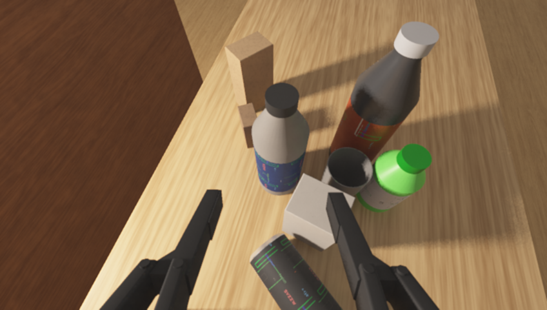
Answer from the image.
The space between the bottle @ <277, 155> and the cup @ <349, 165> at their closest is 2.8 cm.
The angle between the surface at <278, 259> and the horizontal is 2 degrees.
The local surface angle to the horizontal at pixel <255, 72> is 90 degrees.
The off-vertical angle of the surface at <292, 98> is 90 degrees.
